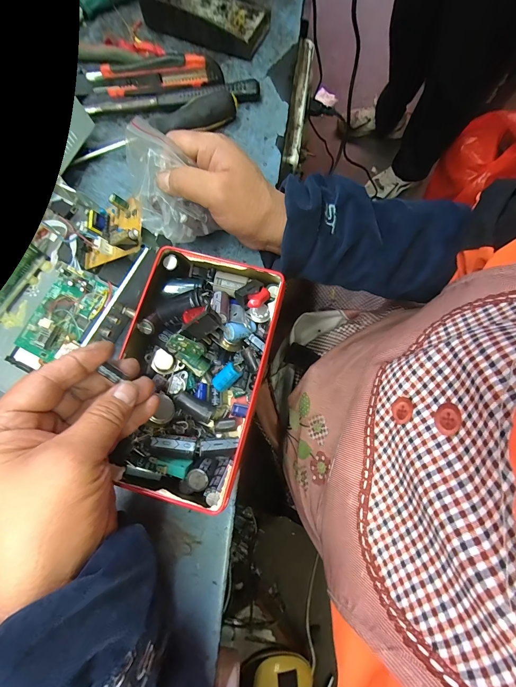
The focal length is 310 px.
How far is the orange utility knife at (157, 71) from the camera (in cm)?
37.8
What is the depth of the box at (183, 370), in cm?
27.7
